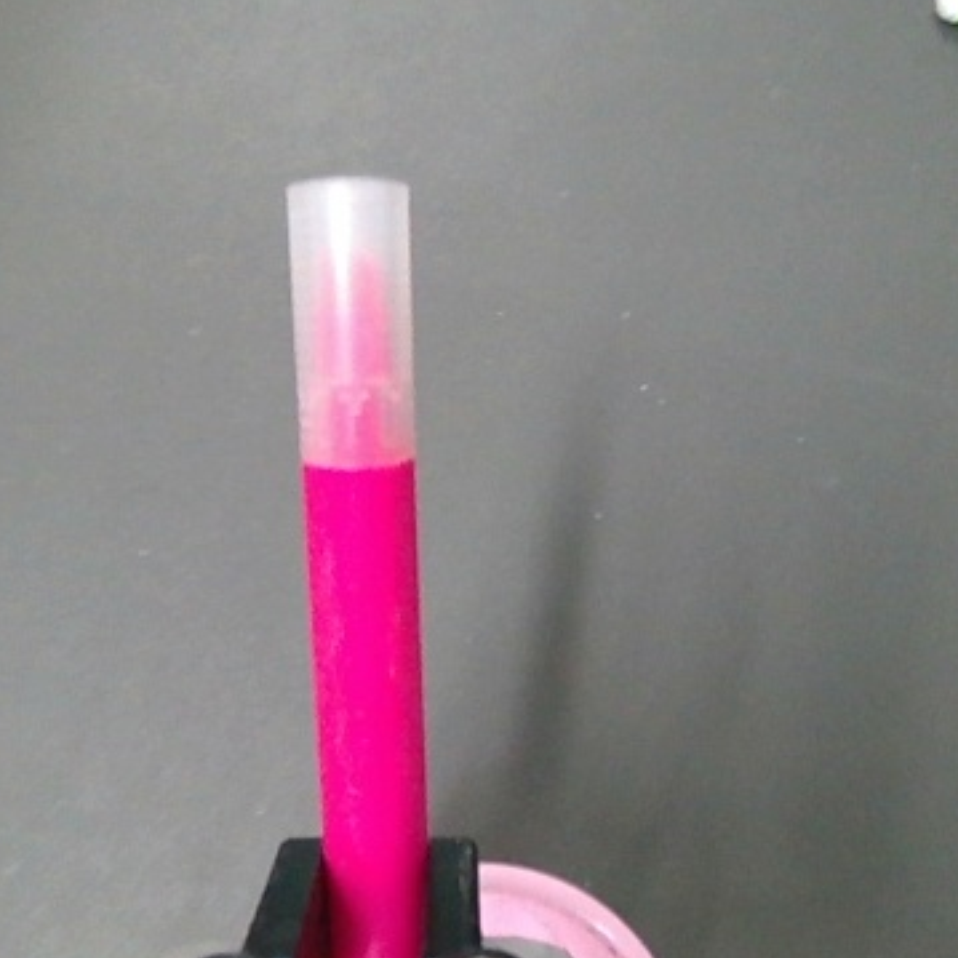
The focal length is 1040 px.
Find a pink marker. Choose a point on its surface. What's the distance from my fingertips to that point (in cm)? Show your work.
Where the fingertips would meet: at (381, 946), depth ≈ 16.4 cm
Pink marker: at (345, 222), depth ≈ 12.9 cm
Forward = object depth − fingertip depth = 12.9 − 16.4 = -3.5 cm
Right of the fingertips ≈ -0.2 cm
Down from the fingertips ≈ -10.4 cm
Straight-line distance = √(forward² + right² + down²) = √((-3.5)² + (-0.2)² + (-10.4)²) = 11.0 cm
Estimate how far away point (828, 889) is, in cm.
32.3
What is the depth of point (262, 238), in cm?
37.0
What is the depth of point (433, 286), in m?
0.369
